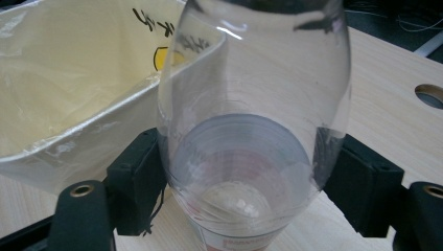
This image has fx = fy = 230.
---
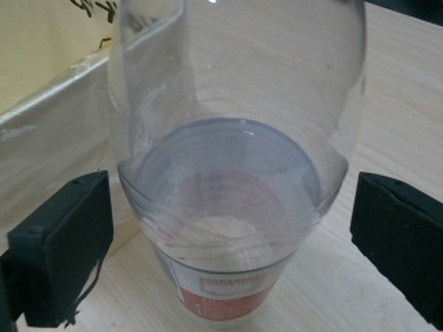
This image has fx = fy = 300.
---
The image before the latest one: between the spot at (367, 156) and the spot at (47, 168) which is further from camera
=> The spot at (47, 168).
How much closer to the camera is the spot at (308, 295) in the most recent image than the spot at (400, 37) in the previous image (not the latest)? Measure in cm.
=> 131.5cm.
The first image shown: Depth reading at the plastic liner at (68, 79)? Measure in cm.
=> 23.3cm.
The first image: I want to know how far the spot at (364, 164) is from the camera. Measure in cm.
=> 7.1cm.
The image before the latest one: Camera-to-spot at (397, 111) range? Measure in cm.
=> 29.8cm.
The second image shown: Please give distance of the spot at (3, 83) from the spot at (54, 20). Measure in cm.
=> 6.5cm.
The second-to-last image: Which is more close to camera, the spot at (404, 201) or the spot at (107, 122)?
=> The spot at (404, 201).
